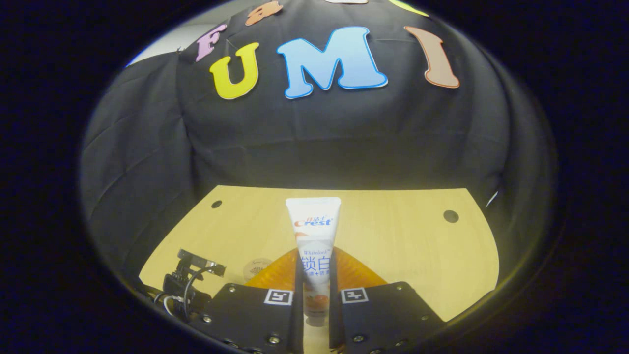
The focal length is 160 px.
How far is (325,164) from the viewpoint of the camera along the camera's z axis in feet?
1.802

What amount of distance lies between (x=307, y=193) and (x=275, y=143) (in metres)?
0.247

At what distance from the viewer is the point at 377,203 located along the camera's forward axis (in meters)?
0.435

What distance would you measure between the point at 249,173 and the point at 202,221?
13.19 inches

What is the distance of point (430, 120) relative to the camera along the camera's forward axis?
0.349 metres

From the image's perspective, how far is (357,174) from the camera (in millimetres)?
526

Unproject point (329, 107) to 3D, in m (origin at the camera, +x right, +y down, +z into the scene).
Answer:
(0.042, -0.260, 0.441)

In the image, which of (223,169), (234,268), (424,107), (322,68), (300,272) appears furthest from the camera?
(223,169)

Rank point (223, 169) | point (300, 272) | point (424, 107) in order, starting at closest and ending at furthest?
1. point (300, 272)
2. point (424, 107)
3. point (223, 169)

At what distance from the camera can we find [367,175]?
20.27 inches

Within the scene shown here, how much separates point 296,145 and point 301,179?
5.88 inches

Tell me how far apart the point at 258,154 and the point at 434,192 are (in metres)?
0.684

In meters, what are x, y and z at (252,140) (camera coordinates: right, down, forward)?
(-0.262, -0.194, 0.607)

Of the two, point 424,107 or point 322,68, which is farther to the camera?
point 322,68

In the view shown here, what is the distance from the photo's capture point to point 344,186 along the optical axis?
1.857 ft

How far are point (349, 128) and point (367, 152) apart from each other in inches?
4.05

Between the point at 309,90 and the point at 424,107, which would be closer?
the point at 424,107

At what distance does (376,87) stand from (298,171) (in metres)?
0.432

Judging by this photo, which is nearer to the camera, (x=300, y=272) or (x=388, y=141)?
(x=300, y=272)

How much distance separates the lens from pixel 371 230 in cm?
35.5

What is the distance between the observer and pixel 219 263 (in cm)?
30.6

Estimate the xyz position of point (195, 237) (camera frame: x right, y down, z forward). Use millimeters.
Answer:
(-405, 212, 390)

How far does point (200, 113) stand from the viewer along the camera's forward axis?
0.628 m
